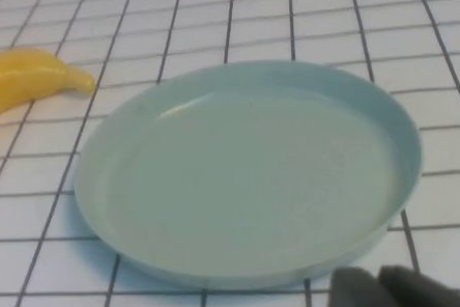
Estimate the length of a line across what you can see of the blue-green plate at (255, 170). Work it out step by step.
Physical span ≈ 19.1 cm
Edges: (75, 174), (420, 174)
Span in the image = 420 − 75 = 345 px
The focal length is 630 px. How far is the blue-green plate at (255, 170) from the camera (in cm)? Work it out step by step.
Distance = focal length × physical span ÷ span in the image = 630 × 19.1 ÷ 345 = 34.9 cm
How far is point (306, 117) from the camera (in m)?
0.392
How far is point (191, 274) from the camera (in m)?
0.296
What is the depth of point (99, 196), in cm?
37.8
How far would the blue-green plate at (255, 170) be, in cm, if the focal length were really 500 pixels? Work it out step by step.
Distance = focal length × physical span ÷ span in the image = 500 × 19.1 ÷ 345 = 27.7 cm
